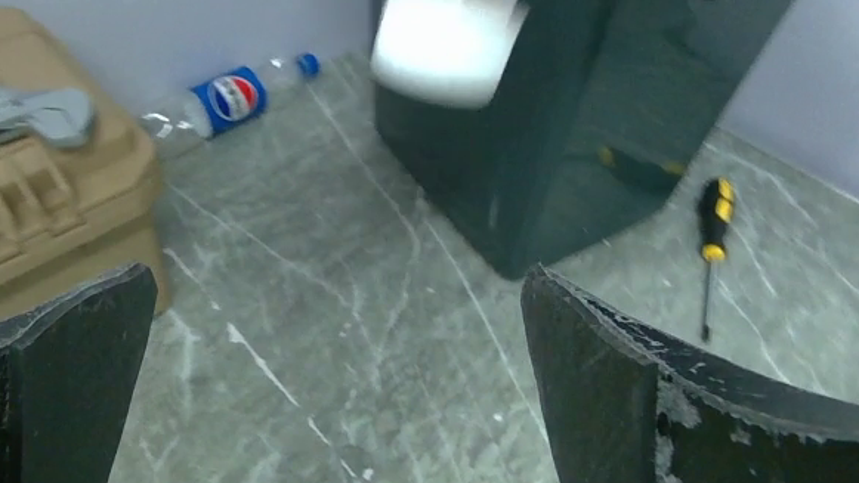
If the bin near x=549, y=167 were picked up and set down at the blue label, which way would it have moved across the image: left or right?
Options: right | left
Answer:
left
Could you check if the bottle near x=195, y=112 is to the left or right of the bin near x=549, y=167 in this image?
Options: right | left
Answer:
left
Hey, quick question: would the blue label be too wide for the gripper if the fingers open to 20 cm?
Options: No | Yes
Answer:
No
When the bin near x=549, y=167 is moved over to the bottle, does it end up farther from the camera or closer to it?
Options: closer | farther
Answer:
farther
If the robot picked up the bin near x=549, y=167 and set it down at the blue label, would the object move farther from the camera or closer to the camera?
Options: closer | farther
Answer:
farther
